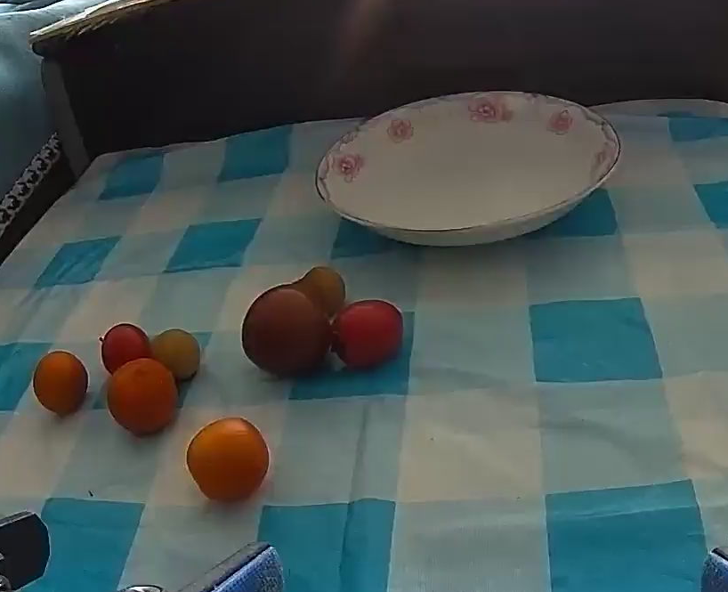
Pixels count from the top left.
Seen from the camera, which is farther off, the surface at column 407, row 103 or the surface at column 186, row 533?
surface at column 407, row 103
Which is nearer to the camera, would you say: the surface at column 537, row 267 or the surface at column 658, row 412?
surface at column 658, row 412
From the camera, how far is the surface at column 369, row 440, in cm?
26.1
Along the viewing direction, how far away is the surface at column 652, row 351, in cm?
26.4
Give me the range from the camera to the surface at column 250, row 329. I need it in cm.
29.3
Length of the straight line joining the surface at column 250, row 329 and the surface at column 407, row 103, in cm?
26.3
How far from the surface at column 652, row 351 is the surface at column 186, row 533, in cm?
20.9
